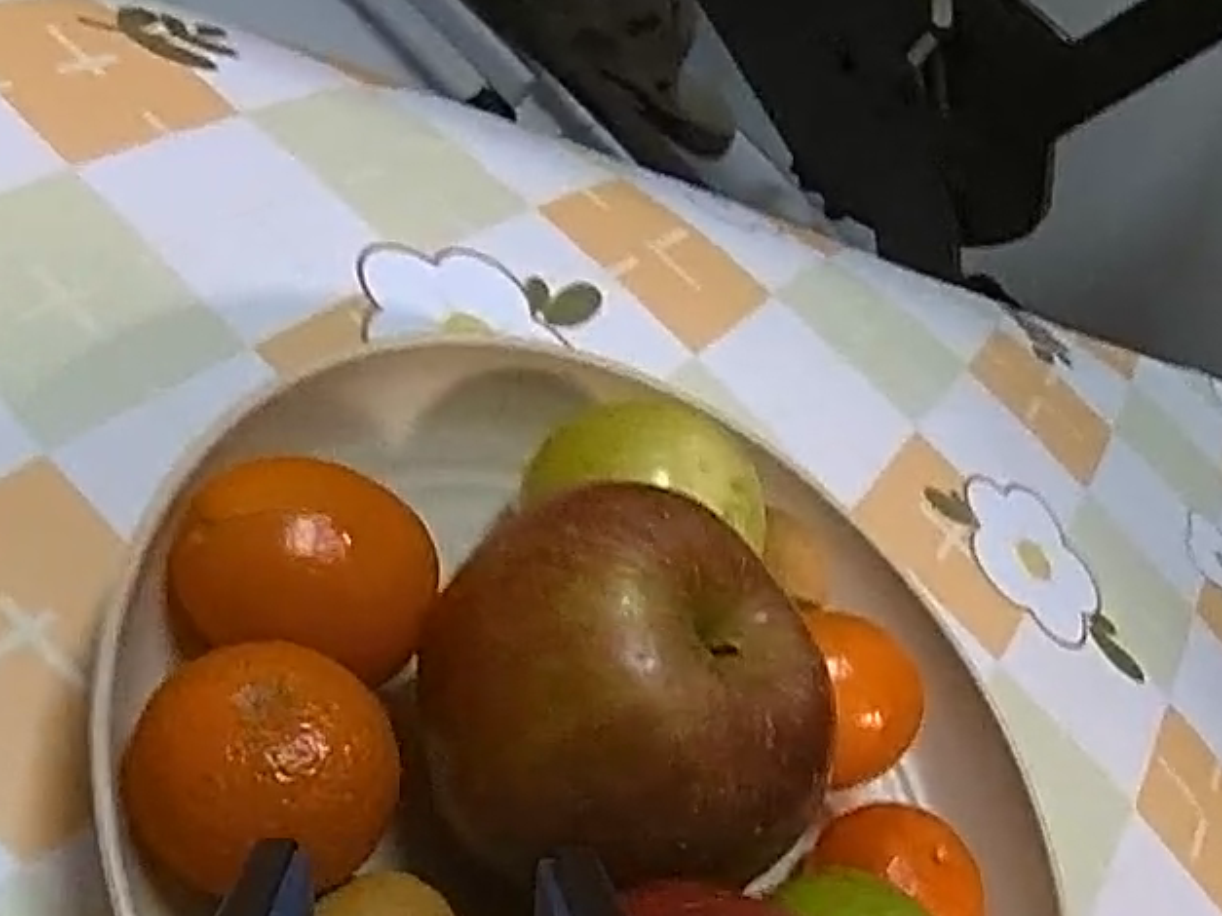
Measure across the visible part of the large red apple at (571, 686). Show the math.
Real size ~ 6.2 cm
Endpoints: (417, 692), (826, 677)
Apparent size = sqrt((826 - 417)**2 + (692 - 677)**2) = 409 px
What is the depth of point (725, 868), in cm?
20.3
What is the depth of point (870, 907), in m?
0.226
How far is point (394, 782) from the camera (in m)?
0.207
